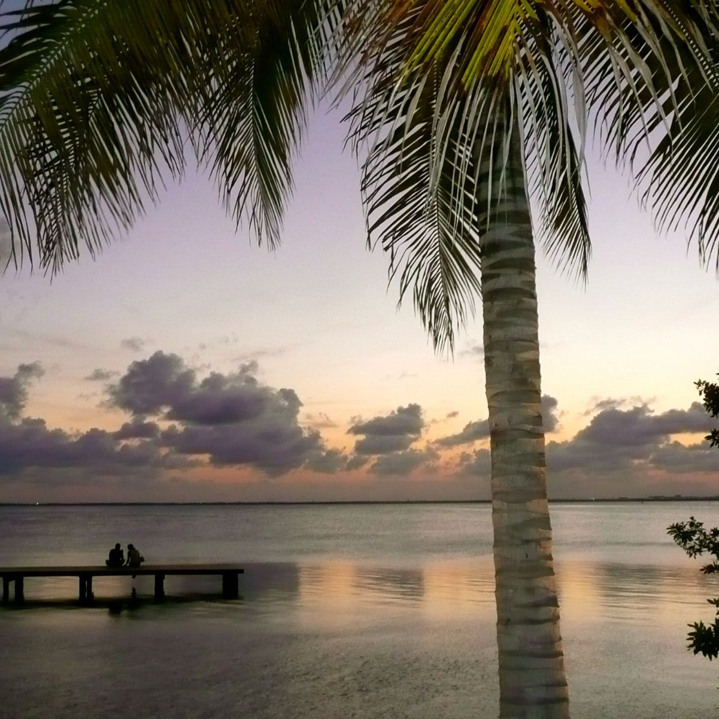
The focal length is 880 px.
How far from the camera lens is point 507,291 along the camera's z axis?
483cm

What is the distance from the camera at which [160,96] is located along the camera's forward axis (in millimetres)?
4656

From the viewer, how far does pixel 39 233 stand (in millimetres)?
4625

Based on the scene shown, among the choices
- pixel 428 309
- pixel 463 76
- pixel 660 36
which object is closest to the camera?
pixel 463 76

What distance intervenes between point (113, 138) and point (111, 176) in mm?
206

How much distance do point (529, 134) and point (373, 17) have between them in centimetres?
163

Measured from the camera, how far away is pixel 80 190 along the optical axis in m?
4.66

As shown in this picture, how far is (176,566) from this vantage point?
26.5 metres

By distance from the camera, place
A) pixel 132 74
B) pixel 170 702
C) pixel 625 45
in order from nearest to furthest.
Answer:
pixel 625 45, pixel 132 74, pixel 170 702

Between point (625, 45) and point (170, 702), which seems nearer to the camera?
point (625, 45)

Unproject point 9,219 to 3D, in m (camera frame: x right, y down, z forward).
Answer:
(-1.63, -0.65, 4.13)

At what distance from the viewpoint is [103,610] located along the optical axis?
25.0 meters

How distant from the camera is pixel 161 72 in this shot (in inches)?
171

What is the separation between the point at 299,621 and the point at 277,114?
19332 millimetres

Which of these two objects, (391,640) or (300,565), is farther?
(300,565)

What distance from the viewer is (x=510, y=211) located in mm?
4906

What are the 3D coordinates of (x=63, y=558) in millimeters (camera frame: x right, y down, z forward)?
(-17296, 11601, 51594)

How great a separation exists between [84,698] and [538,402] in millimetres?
12265

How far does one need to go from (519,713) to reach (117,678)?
13081 mm

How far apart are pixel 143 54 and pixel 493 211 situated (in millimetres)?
2063

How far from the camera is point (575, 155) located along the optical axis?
17.6 feet

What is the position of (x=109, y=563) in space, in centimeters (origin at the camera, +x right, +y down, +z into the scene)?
(-725, 590, 2561)

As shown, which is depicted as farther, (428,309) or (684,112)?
(428,309)
